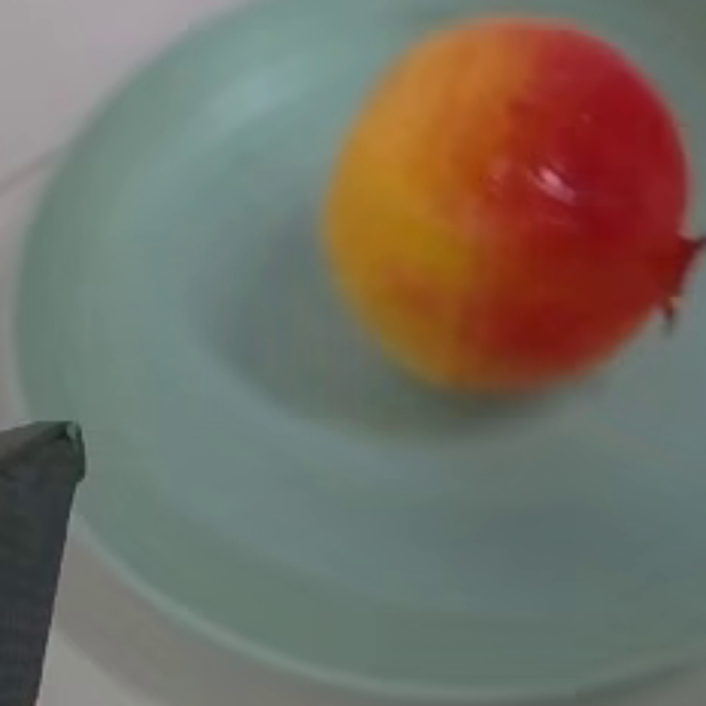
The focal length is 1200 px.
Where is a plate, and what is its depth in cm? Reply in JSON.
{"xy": [325, 586], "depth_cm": 22.3}
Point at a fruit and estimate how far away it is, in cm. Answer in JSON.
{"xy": [504, 201], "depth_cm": 20.9}
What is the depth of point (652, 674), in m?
0.204
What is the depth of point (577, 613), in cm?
21.6
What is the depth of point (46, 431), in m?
0.097
